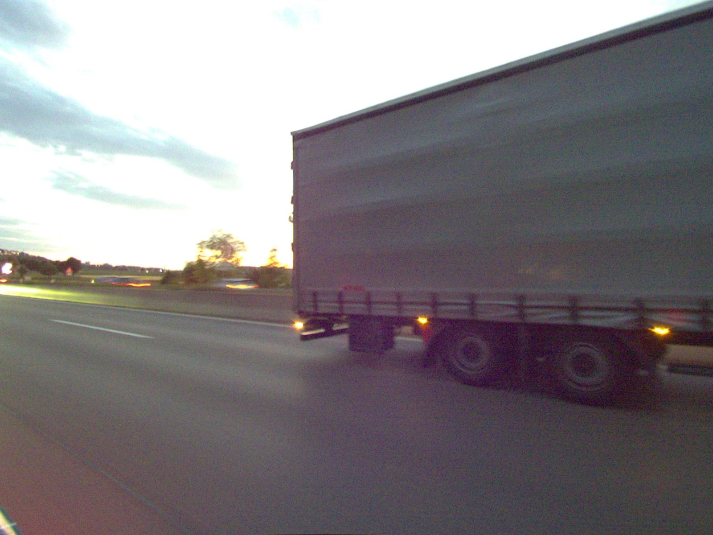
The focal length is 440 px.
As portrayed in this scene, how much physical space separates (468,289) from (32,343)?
9.31m

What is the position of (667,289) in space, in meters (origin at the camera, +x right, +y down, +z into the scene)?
(3.06, 0.21, 4.65)

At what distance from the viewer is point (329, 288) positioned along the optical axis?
722 centimetres

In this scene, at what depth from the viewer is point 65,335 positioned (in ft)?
34.5

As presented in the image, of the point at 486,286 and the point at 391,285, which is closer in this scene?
the point at 486,286

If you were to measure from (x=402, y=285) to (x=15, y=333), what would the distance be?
10.4m

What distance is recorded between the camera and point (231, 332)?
11.1 metres

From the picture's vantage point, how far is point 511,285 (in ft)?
18.2

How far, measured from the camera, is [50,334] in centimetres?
1065

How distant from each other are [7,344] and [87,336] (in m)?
1.63

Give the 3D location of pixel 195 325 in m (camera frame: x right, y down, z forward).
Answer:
(-4.71, 1.65, 12.72)

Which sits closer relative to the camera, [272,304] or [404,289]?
[404,289]

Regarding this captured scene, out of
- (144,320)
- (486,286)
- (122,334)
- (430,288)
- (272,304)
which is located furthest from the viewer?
(144,320)

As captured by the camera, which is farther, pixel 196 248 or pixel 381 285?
pixel 196 248

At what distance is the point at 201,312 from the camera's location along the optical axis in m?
15.8

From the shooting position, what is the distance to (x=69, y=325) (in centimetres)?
1257

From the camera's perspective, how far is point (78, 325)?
12.5 meters

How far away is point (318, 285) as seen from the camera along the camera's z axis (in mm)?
7417

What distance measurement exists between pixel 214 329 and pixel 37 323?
6.43 meters

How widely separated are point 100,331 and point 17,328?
2781 millimetres

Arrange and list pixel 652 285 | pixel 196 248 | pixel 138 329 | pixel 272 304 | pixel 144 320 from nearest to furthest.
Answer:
pixel 652 285 < pixel 272 304 < pixel 138 329 < pixel 144 320 < pixel 196 248

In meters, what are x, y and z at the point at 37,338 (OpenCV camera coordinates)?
(-7.48, 1.61, 9.91)

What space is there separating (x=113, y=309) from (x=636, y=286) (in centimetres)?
1957
